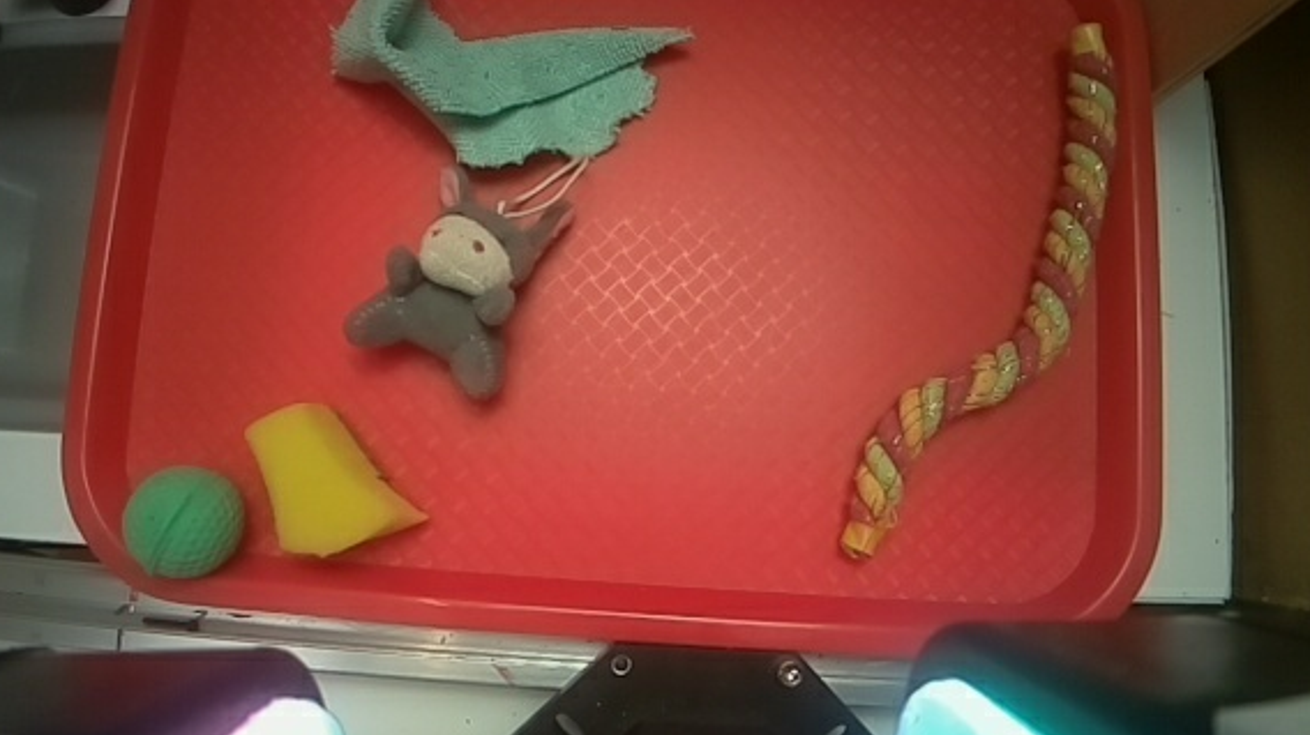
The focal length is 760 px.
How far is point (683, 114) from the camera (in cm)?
30.0
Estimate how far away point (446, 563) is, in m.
0.286
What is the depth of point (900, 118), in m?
0.299
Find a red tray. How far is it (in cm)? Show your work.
Pixel: (635, 577)
Opposite edges: (95, 218), (1154, 288)
Apparent span = sqrt((1154 - 95)**2 + (288 - 218)**2) = 1061 px
Physical span ~ 40.7 cm
Distance = focal length * physical span / apparent span = 760 * 40.7 / 1061 = 29.2 cm
